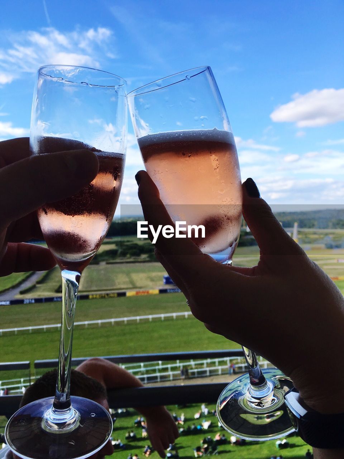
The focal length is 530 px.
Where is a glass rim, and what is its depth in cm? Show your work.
Position in the image: (82, 67)
Opposite edges: (38, 69), (126, 82)
Span in the image = sqrt((126 - 38)^2 + (82 - 69)^2) = 89 px
Real span ≈ 5.1 cm
Distance from the camera = focal length * real span / span in the image = 530 * 5.1 / 89 = 30.4 cm
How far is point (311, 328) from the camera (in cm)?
27.1
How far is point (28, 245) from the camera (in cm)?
41.6
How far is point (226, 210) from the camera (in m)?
0.298
